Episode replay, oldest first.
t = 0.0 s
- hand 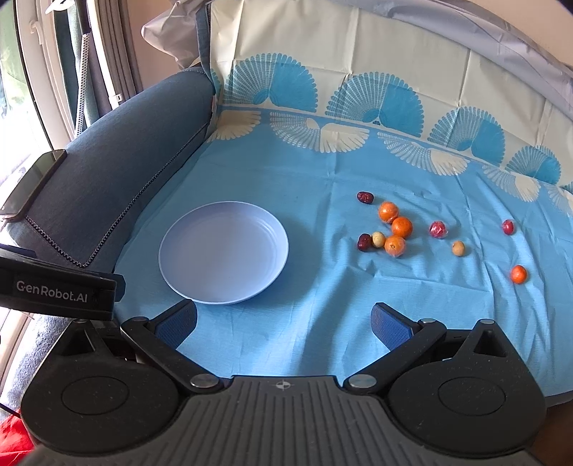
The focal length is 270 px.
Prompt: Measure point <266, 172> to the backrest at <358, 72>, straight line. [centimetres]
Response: 37 cm

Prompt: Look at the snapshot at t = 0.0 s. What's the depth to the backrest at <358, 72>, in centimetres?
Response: 57 cm

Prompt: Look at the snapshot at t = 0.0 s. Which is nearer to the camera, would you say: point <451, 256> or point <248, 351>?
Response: point <248, 351>

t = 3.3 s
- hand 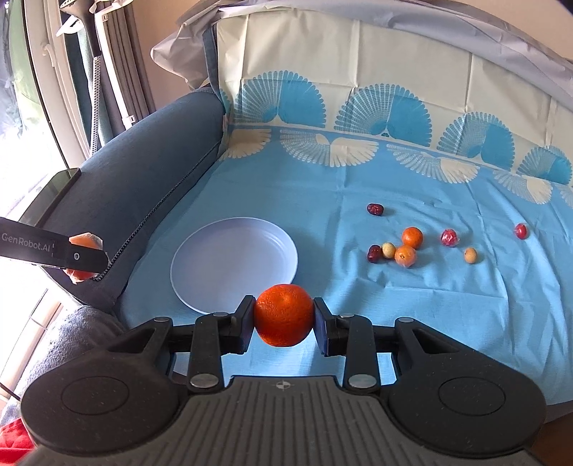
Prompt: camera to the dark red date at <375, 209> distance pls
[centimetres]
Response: 48 cm

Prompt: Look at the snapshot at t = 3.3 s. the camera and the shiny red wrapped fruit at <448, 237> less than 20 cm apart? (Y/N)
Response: N

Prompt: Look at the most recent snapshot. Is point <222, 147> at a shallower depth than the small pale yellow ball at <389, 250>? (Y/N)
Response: N

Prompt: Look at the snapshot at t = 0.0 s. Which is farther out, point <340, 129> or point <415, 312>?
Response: point <340, 129>

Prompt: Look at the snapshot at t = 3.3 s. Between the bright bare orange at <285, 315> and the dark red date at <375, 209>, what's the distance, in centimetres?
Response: 41 cm

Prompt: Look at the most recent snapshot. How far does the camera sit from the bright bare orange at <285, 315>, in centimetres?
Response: 12 cm

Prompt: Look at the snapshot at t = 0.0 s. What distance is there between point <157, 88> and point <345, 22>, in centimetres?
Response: 50 cm

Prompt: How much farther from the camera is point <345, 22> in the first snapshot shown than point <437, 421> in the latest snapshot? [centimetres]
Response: 46 cm

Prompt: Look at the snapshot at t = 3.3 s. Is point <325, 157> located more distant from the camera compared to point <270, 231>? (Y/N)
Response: Y

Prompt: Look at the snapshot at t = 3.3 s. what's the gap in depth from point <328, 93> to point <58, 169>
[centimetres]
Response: 21 cm

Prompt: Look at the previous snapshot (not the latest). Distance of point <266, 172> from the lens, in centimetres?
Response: 55 cm

